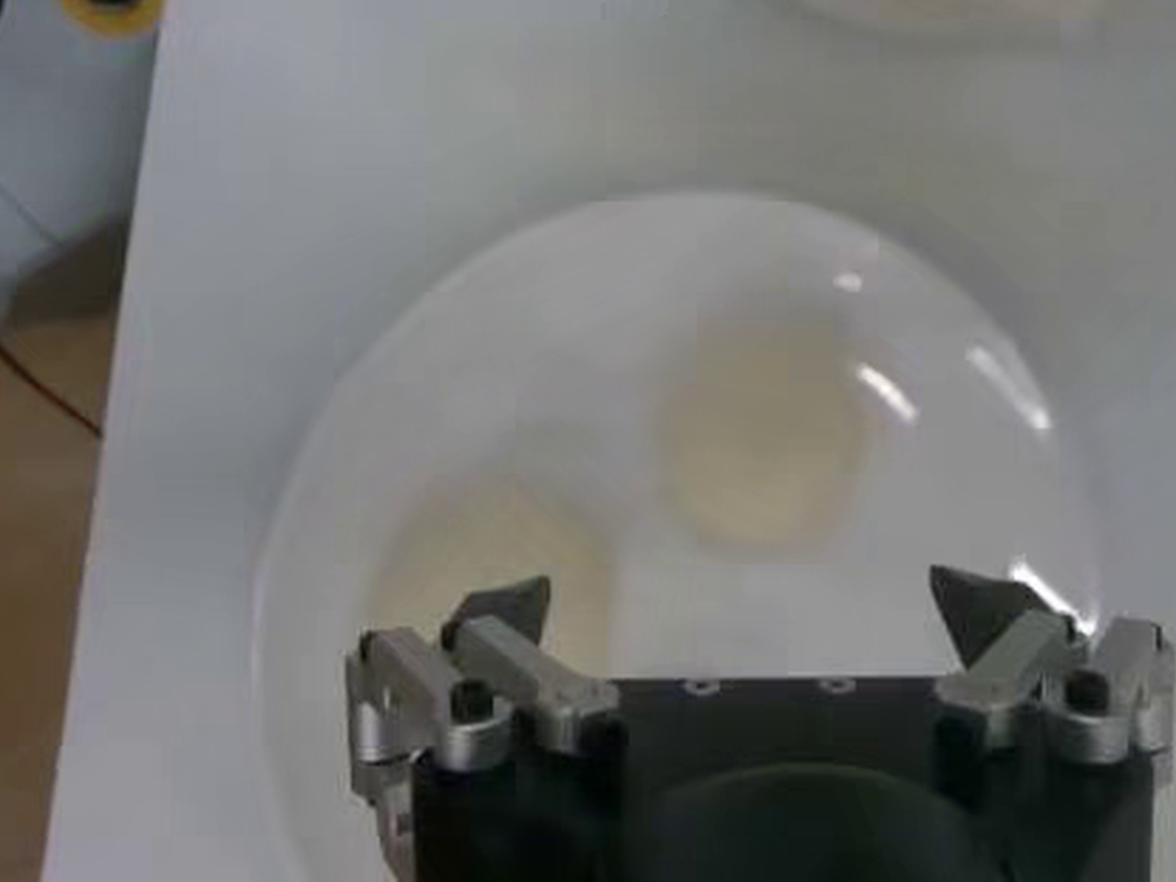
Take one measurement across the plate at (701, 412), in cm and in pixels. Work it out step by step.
True span ≈ 28.6 cm
Edge pixels: (255, 624), (1015, 350)
Span in pixels = √((1015 − 255)² + (624 − 350)²) = 808 px
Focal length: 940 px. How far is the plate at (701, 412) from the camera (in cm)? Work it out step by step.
Depth = focal length × true span ÷ span in pixels = 940 × 28.6 ÷ 808 = 33.3 cm
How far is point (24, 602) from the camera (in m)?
0.964
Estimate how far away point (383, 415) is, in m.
0.309
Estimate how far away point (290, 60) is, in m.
0.323
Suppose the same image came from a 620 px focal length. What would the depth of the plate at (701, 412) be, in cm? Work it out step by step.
Depth = focal length × true span ÷ span in pixels = 620 × 28.6 ÷ 808 = 21.9 cm
